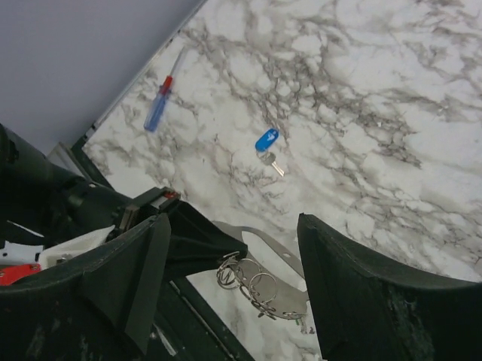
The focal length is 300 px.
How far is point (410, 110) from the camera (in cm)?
45.2
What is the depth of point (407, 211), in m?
0.420
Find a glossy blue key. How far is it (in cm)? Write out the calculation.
Location: (268, 138)
Endpoints: (256, 150), (277, 130)
Size in pixels = √((277 - 256)² + (150 - 130)²) = 29 px
Actual size ≈ 5.0 cm
Distance = focal length × actual size / size in pixels = 300 × 5.0 / 29 = 51.7 cm
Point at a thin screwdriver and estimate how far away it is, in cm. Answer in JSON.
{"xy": [156, 110], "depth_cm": 59.6}
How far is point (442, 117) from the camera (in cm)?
43.5
